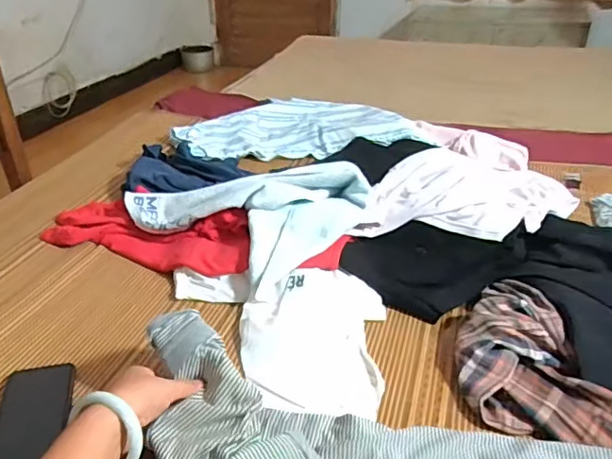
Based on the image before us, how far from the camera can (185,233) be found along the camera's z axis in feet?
2.850

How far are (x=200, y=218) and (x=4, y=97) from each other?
1004 mm

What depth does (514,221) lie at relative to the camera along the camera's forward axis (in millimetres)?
815

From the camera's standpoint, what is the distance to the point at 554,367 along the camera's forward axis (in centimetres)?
66.7

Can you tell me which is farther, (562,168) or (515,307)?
(562,168)

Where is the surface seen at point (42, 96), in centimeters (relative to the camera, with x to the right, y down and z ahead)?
(-116.6, -58.8, 230.5)

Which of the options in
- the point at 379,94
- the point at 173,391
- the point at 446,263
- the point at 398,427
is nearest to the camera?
the point at 173,391

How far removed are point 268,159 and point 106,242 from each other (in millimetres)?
458

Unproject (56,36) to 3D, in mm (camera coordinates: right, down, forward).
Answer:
(-1109, -856, 2318)

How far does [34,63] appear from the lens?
226.4cm

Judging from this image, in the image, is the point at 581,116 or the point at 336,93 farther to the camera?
the point at 336,93

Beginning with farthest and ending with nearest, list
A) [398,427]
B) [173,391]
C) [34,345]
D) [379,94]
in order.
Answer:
[379,94]
[34,345]
[398,427]
[173,391]

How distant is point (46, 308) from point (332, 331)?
404 millimetres

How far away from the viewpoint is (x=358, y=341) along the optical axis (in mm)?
707

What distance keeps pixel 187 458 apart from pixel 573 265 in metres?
0.603

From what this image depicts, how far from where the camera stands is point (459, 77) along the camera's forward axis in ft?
6.184

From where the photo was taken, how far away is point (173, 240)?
0.859 meters

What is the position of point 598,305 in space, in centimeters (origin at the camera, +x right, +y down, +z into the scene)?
(38.6, 10.1, 73.4)

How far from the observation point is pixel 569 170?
1183 millimetres

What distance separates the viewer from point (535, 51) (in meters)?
2.176

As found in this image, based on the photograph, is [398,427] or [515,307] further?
[515,307]

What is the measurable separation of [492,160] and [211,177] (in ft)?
1.995

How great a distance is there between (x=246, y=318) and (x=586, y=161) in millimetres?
887
